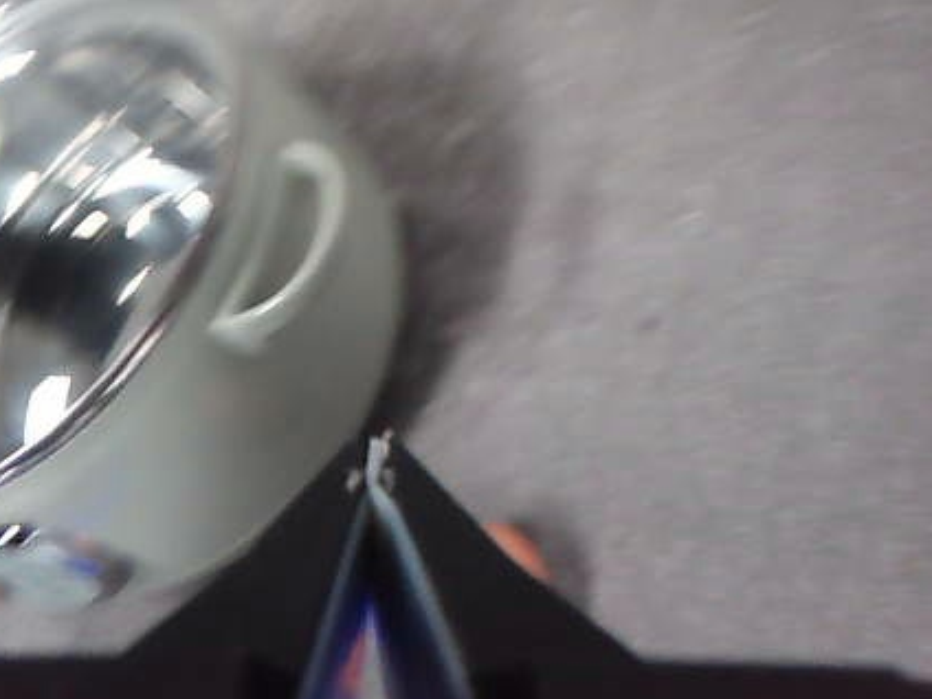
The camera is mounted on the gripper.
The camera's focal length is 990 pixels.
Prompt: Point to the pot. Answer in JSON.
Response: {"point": [203, 451]}

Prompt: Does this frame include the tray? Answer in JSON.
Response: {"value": false}

